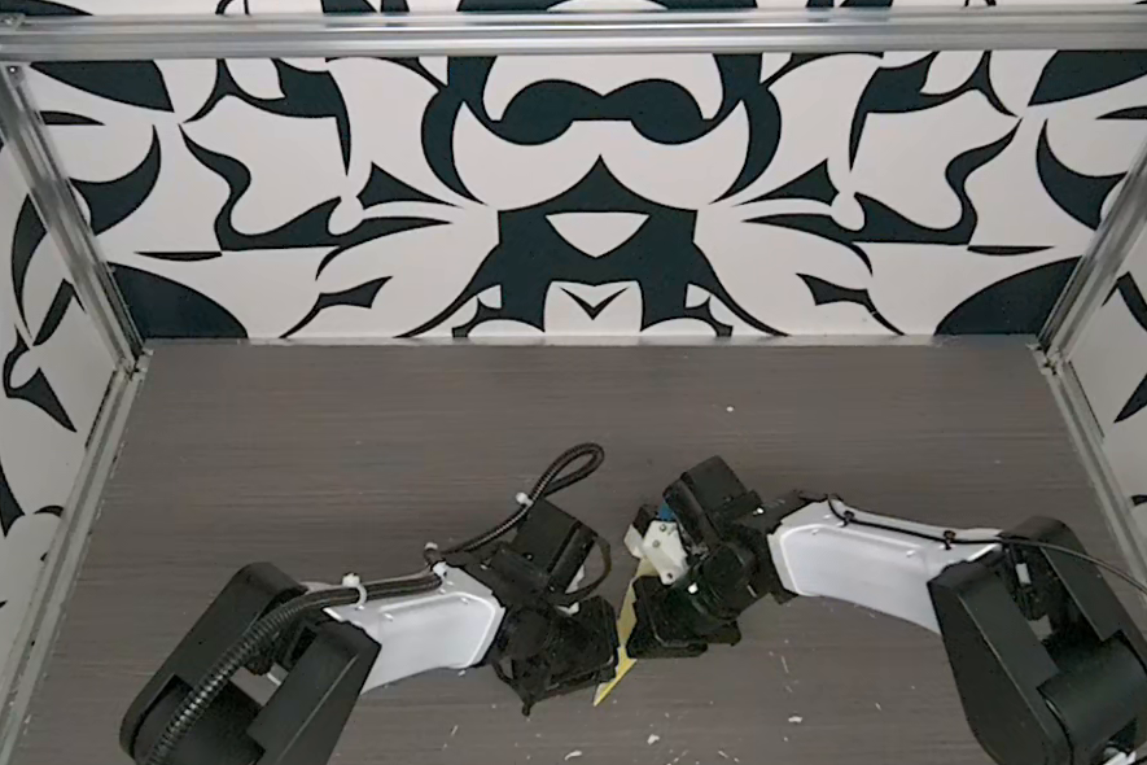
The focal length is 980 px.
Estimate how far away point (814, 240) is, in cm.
119.1
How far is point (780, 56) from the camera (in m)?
1.01
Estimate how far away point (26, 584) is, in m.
1.07
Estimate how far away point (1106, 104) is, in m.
1.04
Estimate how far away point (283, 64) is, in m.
1.00
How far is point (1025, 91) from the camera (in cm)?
103.3
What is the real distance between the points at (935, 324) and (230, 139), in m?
0.89
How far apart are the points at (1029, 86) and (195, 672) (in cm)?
99.0
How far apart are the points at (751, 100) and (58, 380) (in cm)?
83.1
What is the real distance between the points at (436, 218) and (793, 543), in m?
0.63
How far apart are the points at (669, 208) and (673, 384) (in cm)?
23.2
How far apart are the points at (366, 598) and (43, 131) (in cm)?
76.8
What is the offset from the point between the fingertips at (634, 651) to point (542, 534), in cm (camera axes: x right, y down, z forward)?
-8.9, -13.2, -17.9
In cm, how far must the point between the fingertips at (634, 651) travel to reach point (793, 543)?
30.3
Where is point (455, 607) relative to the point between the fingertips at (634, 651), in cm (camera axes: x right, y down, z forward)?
-14.5, -9.6, -31.7
